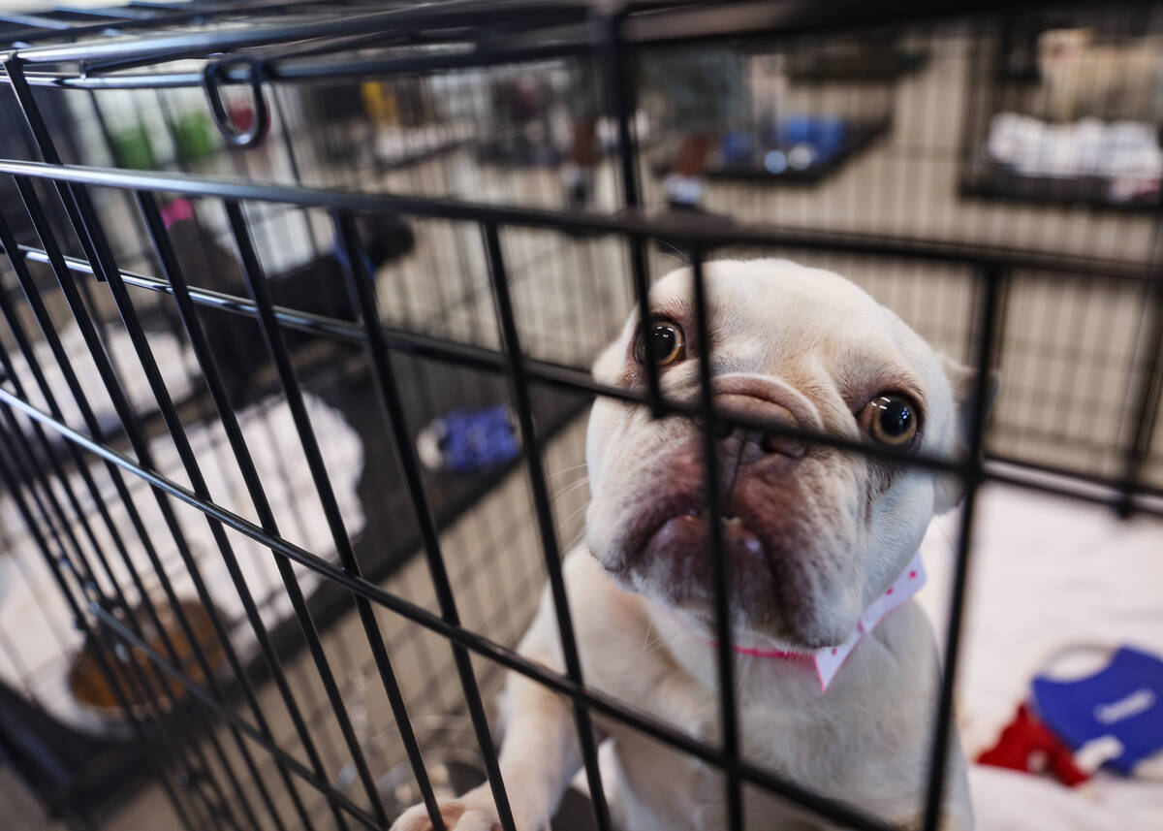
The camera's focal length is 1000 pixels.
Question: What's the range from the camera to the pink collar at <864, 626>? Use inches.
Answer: Approximately 21 in.

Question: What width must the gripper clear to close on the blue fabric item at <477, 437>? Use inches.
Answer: Approximately 4 in.

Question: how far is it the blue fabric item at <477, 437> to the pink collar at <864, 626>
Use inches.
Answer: Approximately 42 in.

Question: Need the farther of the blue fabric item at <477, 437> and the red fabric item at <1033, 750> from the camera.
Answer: The blue fabric item.

